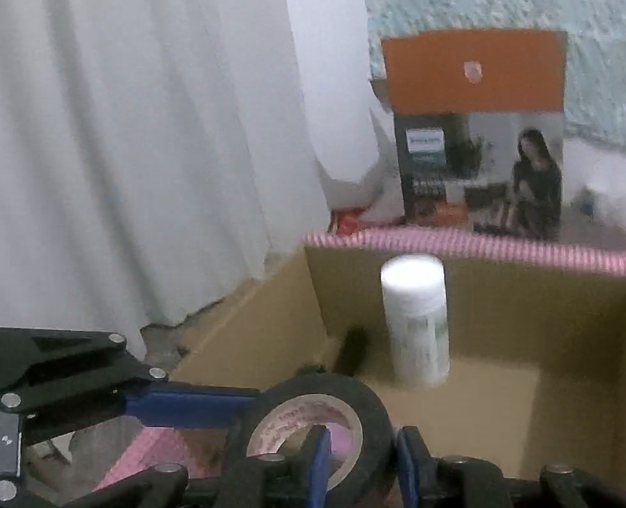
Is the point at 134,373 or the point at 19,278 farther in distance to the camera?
the point at 19,278

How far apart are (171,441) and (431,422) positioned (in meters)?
0.236

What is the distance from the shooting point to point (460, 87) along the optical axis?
1072 millimetres

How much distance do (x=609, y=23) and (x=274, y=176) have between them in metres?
1.293

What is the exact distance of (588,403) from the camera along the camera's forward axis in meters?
0.336

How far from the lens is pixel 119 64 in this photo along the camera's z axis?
3.790ft

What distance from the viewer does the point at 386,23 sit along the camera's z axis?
1.708m

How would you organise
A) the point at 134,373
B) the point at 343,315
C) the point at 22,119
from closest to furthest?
1. the point at 134,373
2. the point at 343,315
3. the point at 22,119

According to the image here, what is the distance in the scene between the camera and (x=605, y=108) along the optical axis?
1.430 metres

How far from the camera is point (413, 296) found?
36.0 cm

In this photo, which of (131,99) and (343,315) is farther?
(131,99)

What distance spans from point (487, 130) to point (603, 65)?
0.735 metres

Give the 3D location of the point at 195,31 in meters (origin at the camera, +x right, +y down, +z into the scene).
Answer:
(-0.365, -0.682, 1.321)

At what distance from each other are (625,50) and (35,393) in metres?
1.809

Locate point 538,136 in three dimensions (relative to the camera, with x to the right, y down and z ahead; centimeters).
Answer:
(53.7, -30.4, 105.6)

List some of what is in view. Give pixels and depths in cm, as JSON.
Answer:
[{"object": "orange-topped printed carton", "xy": [478, 131], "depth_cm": 111.2}, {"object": "open brown cardboard box", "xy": [591, 399], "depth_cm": 34.0}]

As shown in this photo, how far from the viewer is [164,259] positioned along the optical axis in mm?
1385

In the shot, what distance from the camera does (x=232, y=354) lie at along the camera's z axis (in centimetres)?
36.5
